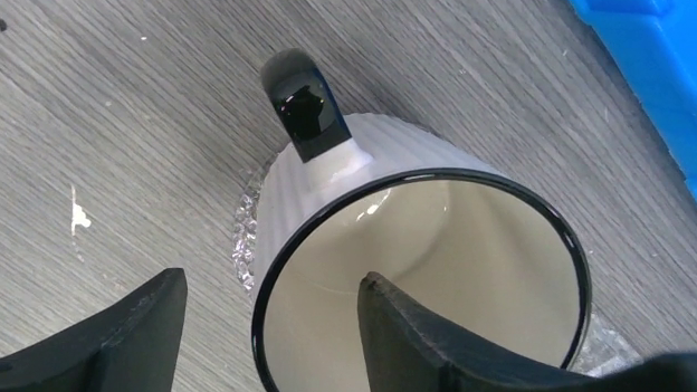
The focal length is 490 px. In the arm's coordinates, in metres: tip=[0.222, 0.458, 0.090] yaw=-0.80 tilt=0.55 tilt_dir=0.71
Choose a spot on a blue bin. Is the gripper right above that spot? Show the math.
Blue bin: at (667, 0)
Going straight down, the gripper lands at: (268, 282)
Offset right in the picture ≈ 0.117 m
Offset up in the picture ≈ 0.082 m
Picture right, in the arm's axes = (cos(yaw), sin(yaw)) = (cos(-0.80), sin(-0.80)) = (0.697, -0.717)
Picture up, in the arm's axes = (-sin(yaw), cos(yaw)) = (0.717, 0.697)
Move = offset right × picture right + offset up × picture up = 0.117 × (0.697, -0.717) + 0.082 × (0.717, 0.697) = (0.140, -0.027) m
Target = tip + move = (0.222, 0.458) + (0.140, -0.027) = (0.362, 0.431) m
Distance to move = √(0.140² + (-0.027)²) = 0.143 m
Lined up (within 0.02 m)? 0.143 ≥ 0.02, so no
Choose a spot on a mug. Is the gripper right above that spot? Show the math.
Mug: at (383, 203)
Going straight down, the gripper lands at: (268, 282)
Offset right in the picture ≈ 0.052 m
Offset up in the picture ≈ 0.006 m
Picture right, in the arm's axes = (cos(yaw), sin(yaw)) = (cos(-0.80), sin(-0.80)) = (0.697, -0.717)
Picture up, in the arm's axes = (-sin(yaw), cos(yaw)) = (0.717, 0.697)
Move = offset right × picture right + offset up × picture up = 0.052 × (0.697, -0.717) + 0.006 × (0.717, 0.697) = (0.041, -0.033) m
Target = tip + move = (0.222, 0.458) + (0.041, -0.033) = (0.263, 0.425) m
Distance to move = √(0.041² + (-0.033)²) = 0.053 m
Lined up (within 0.02 m)? 0.053 ≥ 0.02, so no
